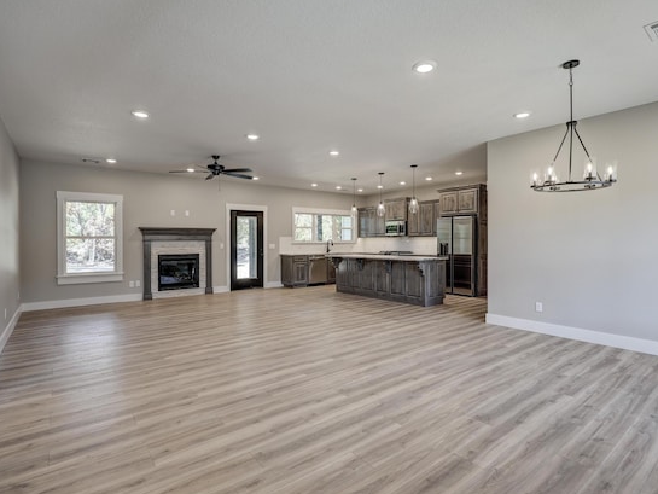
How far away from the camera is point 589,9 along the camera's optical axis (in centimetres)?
227

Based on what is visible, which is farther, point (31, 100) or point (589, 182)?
point (31, 100)

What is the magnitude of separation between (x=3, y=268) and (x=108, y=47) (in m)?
3.45

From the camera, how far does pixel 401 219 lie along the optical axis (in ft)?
33.6

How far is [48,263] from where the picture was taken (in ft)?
23.2

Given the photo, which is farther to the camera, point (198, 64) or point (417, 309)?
point (417, 309)

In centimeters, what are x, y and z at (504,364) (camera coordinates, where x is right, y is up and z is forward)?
(176, -117, 359)

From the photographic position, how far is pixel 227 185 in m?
9.23

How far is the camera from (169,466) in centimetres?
205

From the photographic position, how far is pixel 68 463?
2.11m

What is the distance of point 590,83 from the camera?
336 cm

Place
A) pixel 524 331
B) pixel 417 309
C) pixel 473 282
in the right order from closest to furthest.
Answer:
pixel 524 331
pixel 417 309
pixel 473 282

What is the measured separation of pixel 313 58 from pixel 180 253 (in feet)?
21.9

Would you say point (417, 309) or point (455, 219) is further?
point (455, 219)

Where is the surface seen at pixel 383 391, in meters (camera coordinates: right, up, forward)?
(0.45, -1.19, 2.98)

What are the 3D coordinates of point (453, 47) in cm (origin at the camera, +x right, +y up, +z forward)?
(96, 153, 275)

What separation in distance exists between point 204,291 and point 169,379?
226 inches

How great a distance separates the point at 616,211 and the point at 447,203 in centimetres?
446

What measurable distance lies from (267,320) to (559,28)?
196 inches

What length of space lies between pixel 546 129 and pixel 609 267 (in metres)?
1.90

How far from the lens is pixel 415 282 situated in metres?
6.96

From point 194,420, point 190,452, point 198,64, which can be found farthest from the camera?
point 198,64

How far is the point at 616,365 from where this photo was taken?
3539mm
